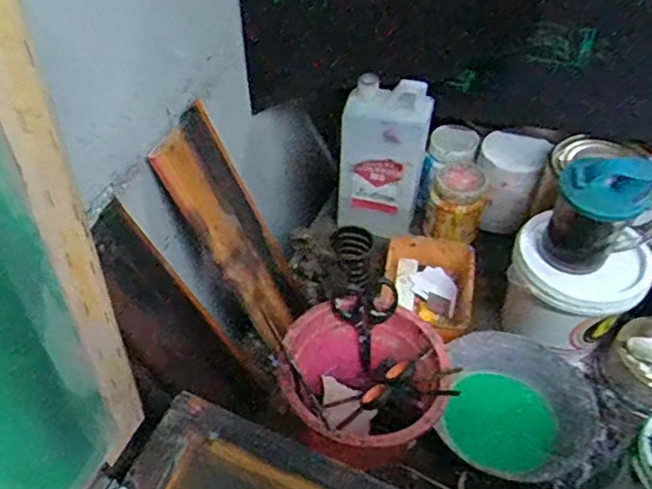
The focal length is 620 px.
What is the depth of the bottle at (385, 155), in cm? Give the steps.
Endpoints: (404, 79), (375, 236)
Actual size ~ 19.6 cm
Size in the image = sqrt((404 - 375)**2 + (236 - 79)**2) = 160 px
Depth = focal length * actual size / size in the image = 620 * 19.6 / 160 = 76.0 cm
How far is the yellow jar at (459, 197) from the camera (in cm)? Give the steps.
Endpoints: (460, 160), (460, 242)
Actual size ~ 10.4 cm
Size in the image = 242 - 160 = 82 px
Depth = focal length * actual size / size in the image = 620 * 10.4 / 82 = 78.6 cm
